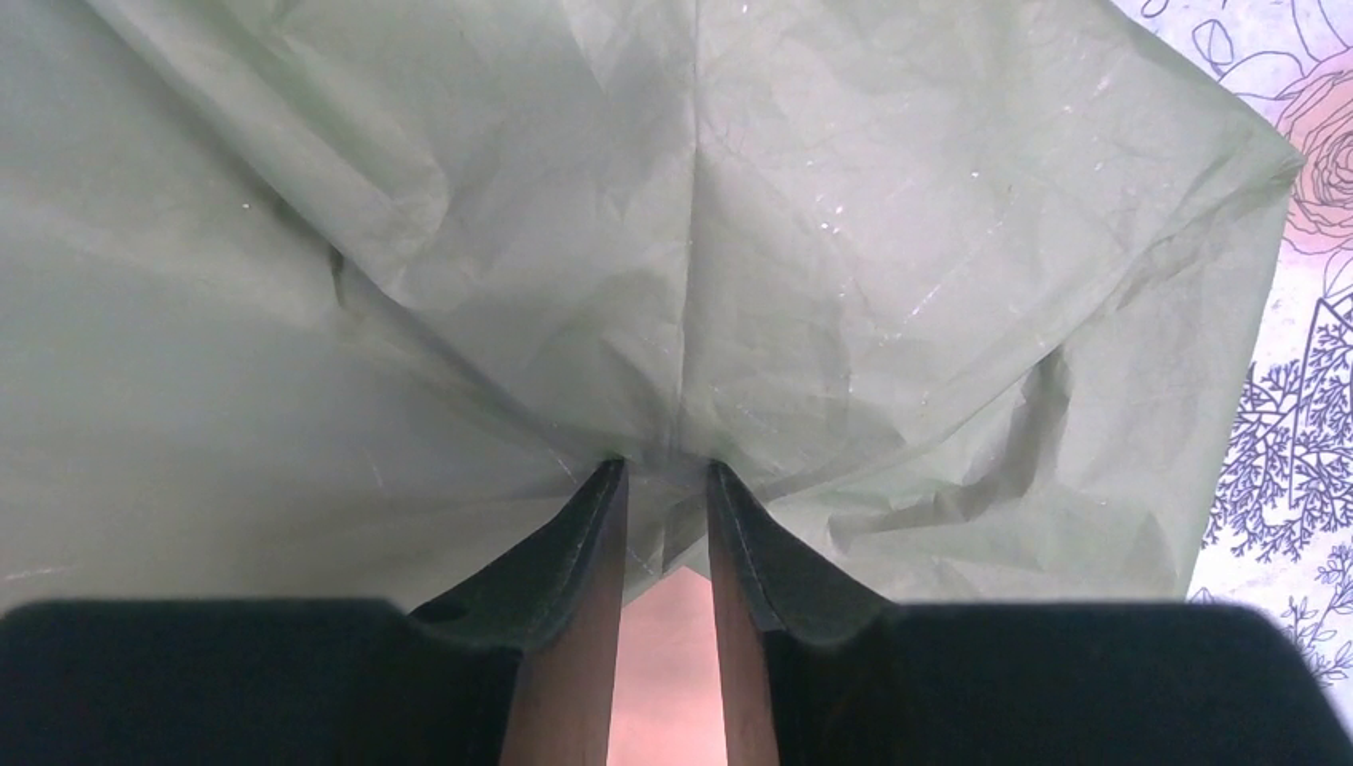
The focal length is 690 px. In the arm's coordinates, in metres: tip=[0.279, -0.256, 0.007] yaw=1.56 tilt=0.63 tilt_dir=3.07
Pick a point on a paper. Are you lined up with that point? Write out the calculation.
Paper: at (843, 246)
Spot straight below the gripper: (669, 476)
Error right in the image ≈ 0.034 m
Error up in the image ≈ 0.049 m
Image right, in the arm's axes = (cos(yaw), sin(yaw)) = (cos(1.56), sin(1.56)) = (0.011, 1.000)
Image up, in the arm's axes = (-sin(yaw), cos(yaw)) = (-1.000, 0.011)
Move = error right · image right + error up · image up = 0.034 · (0.011, 1.000) + 0.049 · (-1.000, 0.011) = (-0.049, 0.035) m
New position = tip + move = (0.279, -0.256) + (-0.049, 0.035) = (0.230, -0.221) m
Distance to move = √((-0.049)² + 0.035²) = 0.060 m
Lined up (within 0.02 m)? 0.060 ≥ 0.02, so no
